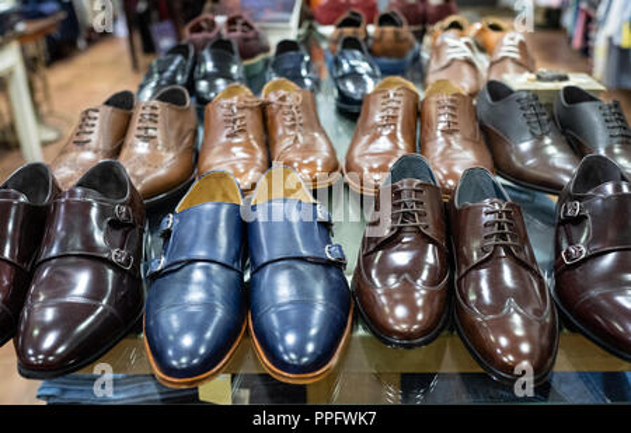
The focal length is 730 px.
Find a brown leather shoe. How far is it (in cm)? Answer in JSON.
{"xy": [499, 283], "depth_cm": 80.3}
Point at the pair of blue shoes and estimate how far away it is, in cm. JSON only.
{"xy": [220, 293], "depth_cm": 80.9}
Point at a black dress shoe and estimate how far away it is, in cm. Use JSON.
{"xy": [354, 74], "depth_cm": 135.4}
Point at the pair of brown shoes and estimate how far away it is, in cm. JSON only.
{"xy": [400, 135], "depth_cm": 110.2}
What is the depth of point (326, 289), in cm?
81.4
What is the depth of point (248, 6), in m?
1.720
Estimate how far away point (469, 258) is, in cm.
83.8
